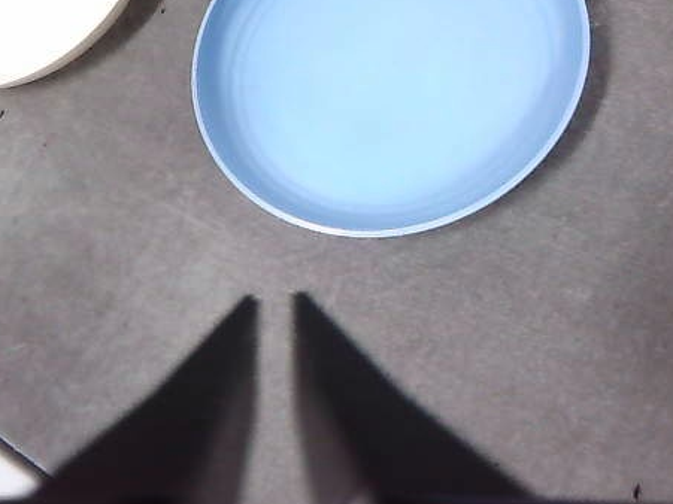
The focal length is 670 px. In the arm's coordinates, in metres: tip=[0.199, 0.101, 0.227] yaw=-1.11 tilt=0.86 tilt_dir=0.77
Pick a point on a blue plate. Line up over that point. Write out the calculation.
Blue plate: pixel (394, 60)
Going straight down, the gripper lands at: (424, 409)
Gap right in the picture: about 0.001 m
Gap up in the picture: about 0.173 m
Picture right, in the arm's axes = (cos(yaw), sin(yaw)) = (cos(-1.11), sin(-1.11)) = (0.445, -0.896)
Picture up, in the arm's axes = (-sin(yaw), cos(yaw)) = (0.896, 0.445)
Move = gap right * picture right + gap up * picture up = 0.001 * (0.445, -0.896) + 0.173 * (0.896, 0.445) = (0.155, 0.076) m
Target = tip + move = (0.199, 0.101) + (0.155, 0.076) = (0.354, 0.177) m
Length of the move = sqrt(0.155^2 + 0.076^2) = 0.173 m
Lined up before moving (within 0.02 m)? 0.173 >= 0.02, so no
